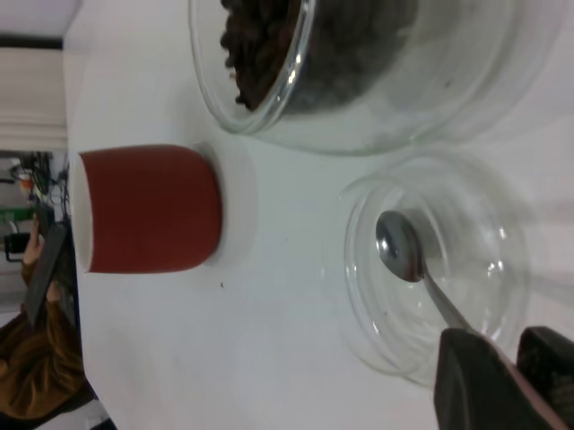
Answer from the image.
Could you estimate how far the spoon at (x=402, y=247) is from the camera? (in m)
around 0.211 meters
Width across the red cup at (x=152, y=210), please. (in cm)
around 11.0 centimeters
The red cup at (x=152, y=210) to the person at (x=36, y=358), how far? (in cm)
around 188.2 centimeters
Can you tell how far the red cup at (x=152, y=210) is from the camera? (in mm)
around 352 millimeters
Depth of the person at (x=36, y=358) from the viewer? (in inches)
around 77.9 inches
